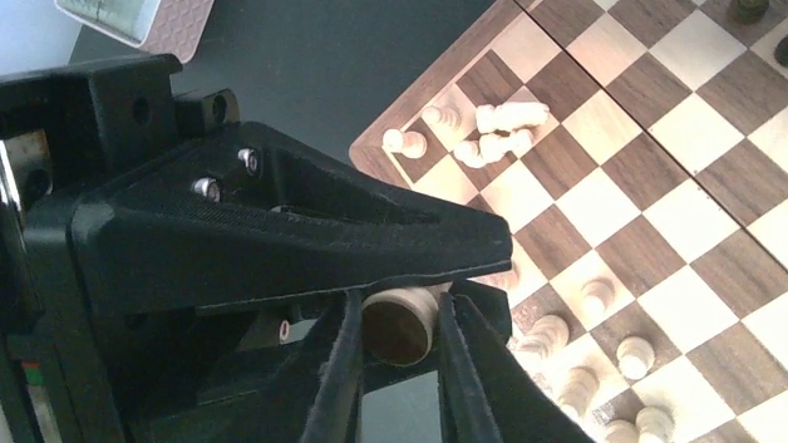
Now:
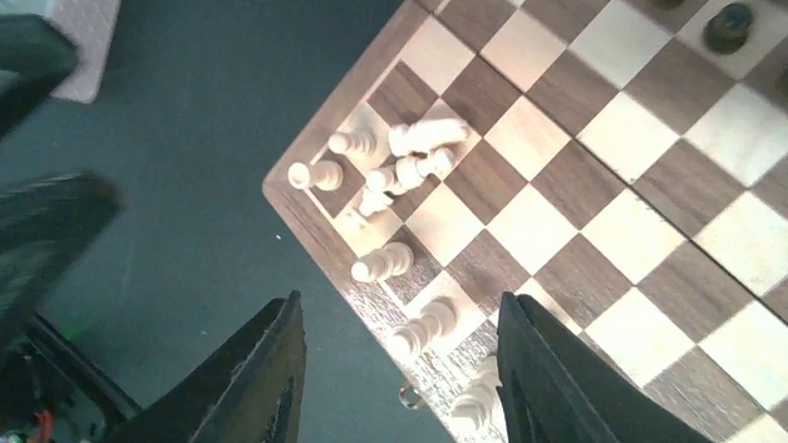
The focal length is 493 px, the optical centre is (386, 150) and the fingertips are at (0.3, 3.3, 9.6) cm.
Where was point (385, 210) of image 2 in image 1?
[463, 179]
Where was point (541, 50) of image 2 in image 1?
[623, 51]
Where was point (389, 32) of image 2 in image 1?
[483, 22]
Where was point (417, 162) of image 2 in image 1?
[499, 139]
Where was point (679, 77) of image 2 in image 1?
[749, 85]
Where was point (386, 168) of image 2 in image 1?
[471, 142]
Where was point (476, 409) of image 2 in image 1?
[540, 348]
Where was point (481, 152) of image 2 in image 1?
[557, 136]
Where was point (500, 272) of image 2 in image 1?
[563, 243]
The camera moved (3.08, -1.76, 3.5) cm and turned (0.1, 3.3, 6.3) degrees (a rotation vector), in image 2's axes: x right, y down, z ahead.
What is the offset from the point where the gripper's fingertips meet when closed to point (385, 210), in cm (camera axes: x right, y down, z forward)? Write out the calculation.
Match in image 1: (463, 179)
Lens distortion: small
Corrected for the turn = (463, 179) rotated by (-0.1, -3.3, -6.3) degrees = (437, 173)
Disparity in x = 437 − 385 = 52 px
Pixels from centre = 437 − 386 = 51 px
Depth = (focal length × move right − pixels from centre × move ahead) / disparity = (493 × 3.08 − 51 × 3.5) / 52 = (1518.44 − 178.5) / 52 = 1339.94 / 52 = 25.8 cm
Right of the camera = (x − centre x) × depth / focal length = (385 − 386) × 25.8 / 493 = -0.1 cm
Down from the camera = (y − centre y) × depth / focal length = (210 − 150) × 25.8 / 493 = 3.1 cm
From the fingertips = (right, down, depth) − fingertips = (-0.1, 3.1, 25.8) − (0.3, 3.3, 9.6) = (-0.4, -0.2, 16.2) cm
Would closing now pinch that exact spot? no
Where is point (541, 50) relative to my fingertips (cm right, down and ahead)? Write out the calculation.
Match in image 1: (623, 51)
Lens distortion: small
Corrected for the turn = (623, 51) rotated by (-0.1, -3.3, -6.3) degrees = (577, 31)
Disparity in x = 577 − 541 = 36 px
Pixels from centre = 577 − 386 = 191 px
Depth = (focal length × move right − pixels from centre × move ahead) / disparity = (493 × 3.08 − 191 × 3.5) / 36 = (1518.44 − 668.5) / 36 = 849.94 / 36 = 23.6 cm
Right of the camera = (x − centre x) × depth / focal length = (541 − 386) × 23.6 / 493 = 7.4 cm
Down from the camera = (y − centre y) × depth / focal length = (50 − 150) × 23.6 / 493 = -4.8 cm
From the fingertips = (right, down, depth) − fingertips = (7.4, -4.8, 23.6) − (0.3, 3.3, 9.6) = (7.1, -8.1, 14.0) cm
Would closing now pinch that exact spot? no
